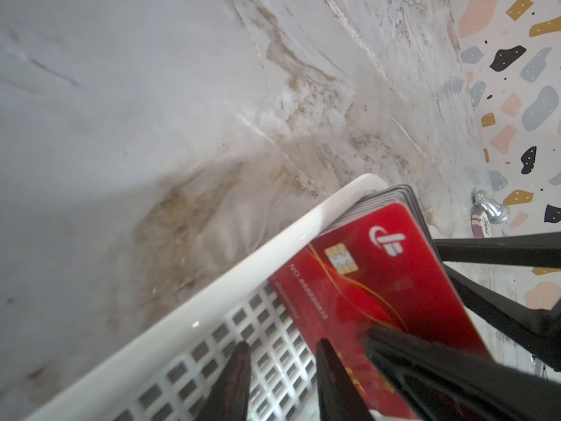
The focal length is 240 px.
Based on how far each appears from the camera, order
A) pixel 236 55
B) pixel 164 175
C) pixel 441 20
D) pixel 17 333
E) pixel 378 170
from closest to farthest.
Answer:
pixel 17 333
pixel 164 175
pixel 236 55
pixel 378 170
pixel 441 20

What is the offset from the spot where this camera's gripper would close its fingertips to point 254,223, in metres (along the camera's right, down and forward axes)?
(-0.013, -0.049, 0.024)

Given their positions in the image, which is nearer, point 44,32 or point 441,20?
point 44,32

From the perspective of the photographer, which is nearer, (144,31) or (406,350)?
(406,350)

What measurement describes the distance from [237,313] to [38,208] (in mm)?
75

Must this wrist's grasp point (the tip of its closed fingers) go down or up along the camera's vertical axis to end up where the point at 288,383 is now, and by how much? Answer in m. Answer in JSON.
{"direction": "down", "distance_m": 0.022}

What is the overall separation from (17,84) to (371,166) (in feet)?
0.621

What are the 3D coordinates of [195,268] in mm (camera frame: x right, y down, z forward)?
(-35, 23, 97)

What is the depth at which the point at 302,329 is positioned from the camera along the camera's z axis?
11.0cm

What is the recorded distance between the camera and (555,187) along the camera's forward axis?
39.7 centimetres

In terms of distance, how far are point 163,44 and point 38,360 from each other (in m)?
0.115

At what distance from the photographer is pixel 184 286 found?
9.3 cm

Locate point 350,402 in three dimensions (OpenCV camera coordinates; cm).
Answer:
(1.9, 4.8, 6.0)

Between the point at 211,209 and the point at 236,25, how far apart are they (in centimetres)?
9.5

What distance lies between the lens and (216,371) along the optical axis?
89 millimetres

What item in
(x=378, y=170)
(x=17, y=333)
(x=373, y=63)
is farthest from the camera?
(x=373, y=63)

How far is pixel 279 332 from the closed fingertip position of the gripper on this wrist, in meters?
0.020

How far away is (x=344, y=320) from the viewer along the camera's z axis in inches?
3.55

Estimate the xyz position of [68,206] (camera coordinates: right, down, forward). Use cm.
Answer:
(-6.9, -0.1, 7.7)

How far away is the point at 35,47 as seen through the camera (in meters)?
0.080

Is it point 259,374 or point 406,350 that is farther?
point 259,374

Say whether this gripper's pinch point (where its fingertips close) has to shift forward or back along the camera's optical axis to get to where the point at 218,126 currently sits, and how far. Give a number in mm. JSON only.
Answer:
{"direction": "forward", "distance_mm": 22}

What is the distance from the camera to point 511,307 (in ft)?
0.369

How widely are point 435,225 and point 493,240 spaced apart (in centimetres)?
14.8

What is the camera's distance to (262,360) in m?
0.103

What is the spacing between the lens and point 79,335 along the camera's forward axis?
0.073 metres

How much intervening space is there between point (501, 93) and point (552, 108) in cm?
7.4
